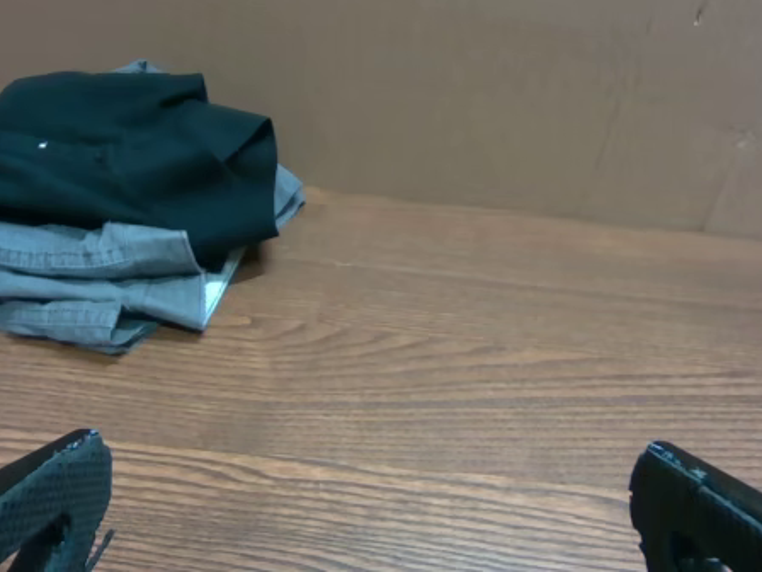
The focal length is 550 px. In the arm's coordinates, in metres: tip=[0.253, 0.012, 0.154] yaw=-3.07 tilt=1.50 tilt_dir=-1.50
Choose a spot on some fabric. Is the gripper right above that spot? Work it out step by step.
Fabric: at (92, 148)
Where the gripper would land: below the image
Gap right in the image ≈ -0.198 m
Gap up in the image ≈ 0.317 m
Image right, in the arm's axes = (cos(yaw), sin(yaw)) = (cos(-3.07), sin(-3.07)) = (-0.997, -0.072)
Image up, in the arm's axes = (-sin(yaw), cos(yaw)) = (0.072, -0.997)
Move = gap right × image right + gap up × image up = -0.198 × (-0.997, -0.072) + 0.317 × (0.072, -0.997) = (0.220, -0.302) m
Goal = tip + move = (0.253, 0.012) + (0.220, -0.302) = (0.473, -0.290) m
Distance to move = √(0.220² + (-0.302)²) = 0.374 m
Lined up (within 0.02 m)? 0.374 ≥ 0.02, so no
